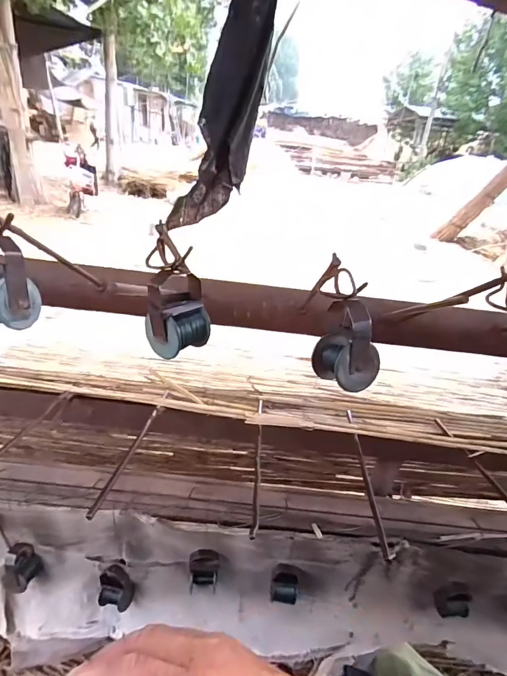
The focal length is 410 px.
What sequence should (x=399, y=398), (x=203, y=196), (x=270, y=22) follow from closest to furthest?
1. (x=270, y=22)
2. (x=203, y=196)
3. (x=399, y=398)

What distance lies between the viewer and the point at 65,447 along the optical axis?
898 millimetres

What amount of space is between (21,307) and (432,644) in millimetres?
945

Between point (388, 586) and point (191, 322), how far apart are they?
64.5cm

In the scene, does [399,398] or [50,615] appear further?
[399,398]

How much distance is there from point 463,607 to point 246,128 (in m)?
2.104

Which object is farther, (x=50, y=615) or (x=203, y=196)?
(x=203, y=196)

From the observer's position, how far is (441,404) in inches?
99.15

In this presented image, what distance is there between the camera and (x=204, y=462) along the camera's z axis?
0.906 m

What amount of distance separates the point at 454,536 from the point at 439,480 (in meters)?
0.305

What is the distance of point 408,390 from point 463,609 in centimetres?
215.9

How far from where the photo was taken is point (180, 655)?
0.224 m

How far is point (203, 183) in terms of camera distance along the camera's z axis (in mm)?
2275

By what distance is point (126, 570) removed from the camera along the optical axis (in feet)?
2.253

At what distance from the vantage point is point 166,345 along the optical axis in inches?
14.63

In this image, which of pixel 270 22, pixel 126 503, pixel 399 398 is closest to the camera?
pixel 126 503

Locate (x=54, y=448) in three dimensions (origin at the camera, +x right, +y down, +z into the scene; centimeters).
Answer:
(-43.9, 24.8, 89.0)

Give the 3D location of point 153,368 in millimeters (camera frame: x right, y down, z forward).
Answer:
(-600, 197, 2455)

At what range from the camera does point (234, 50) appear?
6.747ft

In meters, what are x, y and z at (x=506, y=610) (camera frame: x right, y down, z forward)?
(0.496, 0.537, 0.733)

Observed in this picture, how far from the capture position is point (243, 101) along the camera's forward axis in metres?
2.046

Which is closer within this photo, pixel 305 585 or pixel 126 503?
pixel 126 503

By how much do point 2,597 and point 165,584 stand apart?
31.1cm
